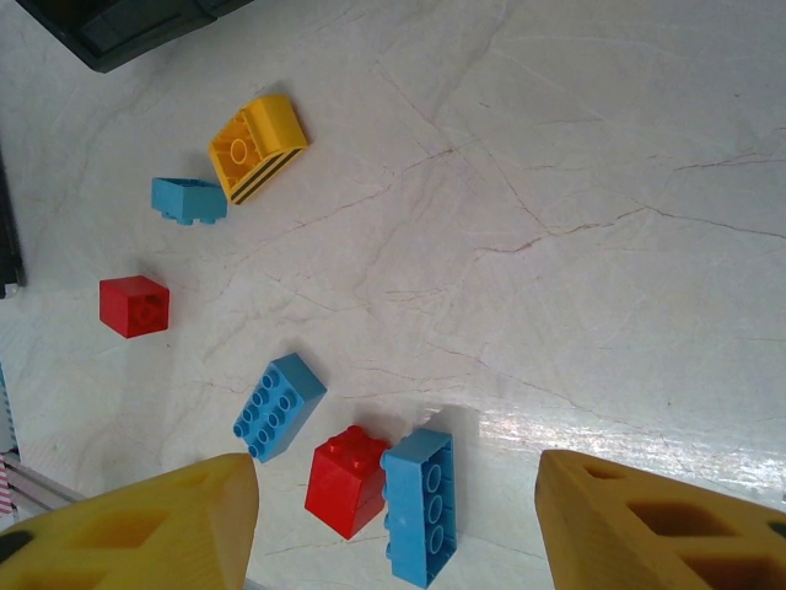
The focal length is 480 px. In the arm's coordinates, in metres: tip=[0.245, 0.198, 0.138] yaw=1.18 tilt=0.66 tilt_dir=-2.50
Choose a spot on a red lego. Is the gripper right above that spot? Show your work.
Red lego: pixel (348, 476)
Where the gripper would land: (564, 345)
Gap right in the image ≈ -0.094 m
Gap up in the image ≈ -0.072 m
Image right, in the arm's axes = (cos(yaw), sin(yaw)) = (cos(1.18), sin(1.18)) = (0.381, 0.925)
Image up, in the arm's axes = (-sin(yaw), cos(yaw)) = (-0.925, 0.381)
Move = gap right × image right + gap up × image up = -0.094 × (0.381, 0.925) + (-0.072) × (-0.925, 0.381) = (0.031, -0.114) m
Target = tip + move = (0.245, 0.198) + (0.031, -0.114) = (0.276, 0.084) m
Distance to move = √(0.031² + (-0.114)²) = 0.118 m
Lined up (within 0.02 m)? 0.118 ≥ 0.02, so no
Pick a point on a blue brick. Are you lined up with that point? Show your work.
Blue brick: pixel (184, 199)
Where the gripper would land: (564, 345)
Gap right in the image ≈ -0.207 m
Gap up in the image ≈ 0.066 m
Image right, in the arm's axes = (cos(yaw), sin(yaw)) = (cos(1.18), sin(1.18)) = (0.381, 0.925)
Image up, in the arm's axes = (-sin(yaw), cos(yaw)) = (-0.925, 0.381)
Move = gap right × image right + gap up × image up = -0.207 × (0.381, 0.925) + 0.066 × (-0.925, 0.381) = (-0.140, -0.166) m
Target = tip + move = (0.245, 0.198) + (-0.140, -0.166) = (0.105, 0.032) m
Distance to move = √((-0.140)² + (-0.166)²) = 0.217 m
Lined up (within 0.02 m)? 0.217 ≥ 0.02, so no
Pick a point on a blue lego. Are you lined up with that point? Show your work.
Blue lego: pixel (419, 492)
Where the gripper would land: (564, 345)
Gap right in the image ≈ -0.052 m
Gap up in the image ≈ -0.067 m
Image right, in the arm's axes = (cos(yaw), sin(yaw)) = (cos(1.18), sin(1.18)) = (0.381, 0.925)
Image up, in the arm's axes = (-sin(yaw), cos(yaw)) = (-0.925, 0.381)
Move = gap right × image right + gap up × image up = -0.052 × (0.381, 0.925) + (-0.067) × (-0.925, 0.381) = (0.042, -0.074) m
Target = tip + move = (0.245, 0.198) + (0.042, -0.074) = (0.287, 0.124) m
Distance to move = √(0.042² + (-0.074)²) = 0.085 m
Lined up (within 0.02 m)? 0.085 ≥ 0.02, so no
